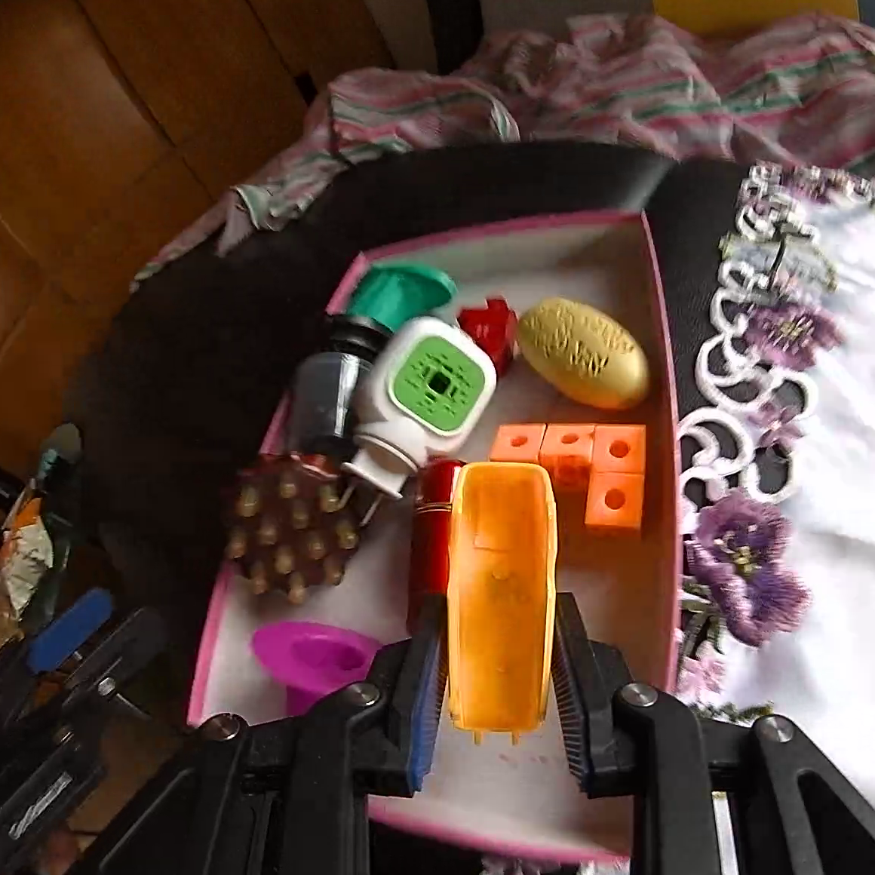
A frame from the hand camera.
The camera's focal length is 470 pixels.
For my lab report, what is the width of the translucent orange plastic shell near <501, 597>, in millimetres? 25
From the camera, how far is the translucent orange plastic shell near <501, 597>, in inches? 4.2
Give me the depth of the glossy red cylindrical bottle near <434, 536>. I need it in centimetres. 17.2
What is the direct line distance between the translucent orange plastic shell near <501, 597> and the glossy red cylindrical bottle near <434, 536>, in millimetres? 71
